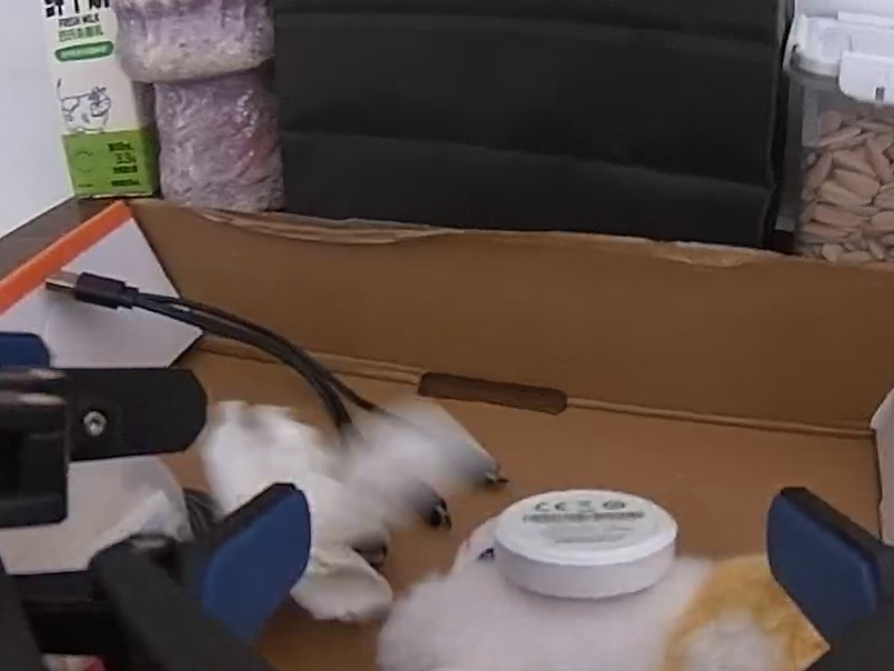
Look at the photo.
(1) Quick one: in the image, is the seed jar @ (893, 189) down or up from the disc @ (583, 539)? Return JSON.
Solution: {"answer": "up"}
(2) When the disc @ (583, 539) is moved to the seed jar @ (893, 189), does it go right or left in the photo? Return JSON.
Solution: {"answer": "right"}
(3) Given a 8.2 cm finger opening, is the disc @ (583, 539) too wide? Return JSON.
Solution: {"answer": false}
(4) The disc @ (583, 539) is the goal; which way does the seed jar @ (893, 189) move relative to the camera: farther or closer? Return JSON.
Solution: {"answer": "closer"}
